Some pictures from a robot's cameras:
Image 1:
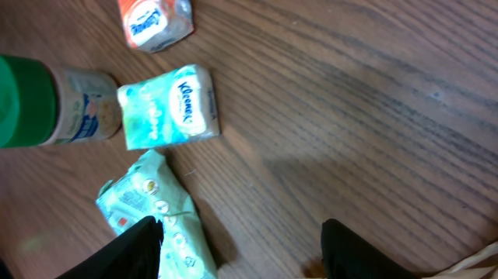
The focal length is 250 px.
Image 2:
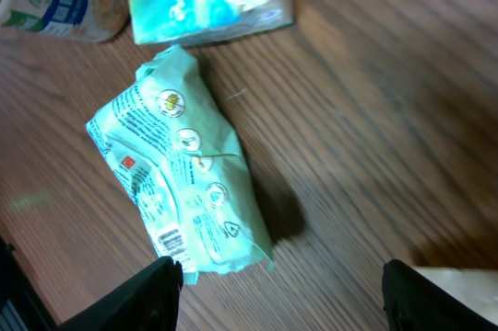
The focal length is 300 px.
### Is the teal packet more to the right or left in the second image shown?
left

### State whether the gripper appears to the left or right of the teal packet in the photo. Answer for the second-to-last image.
right

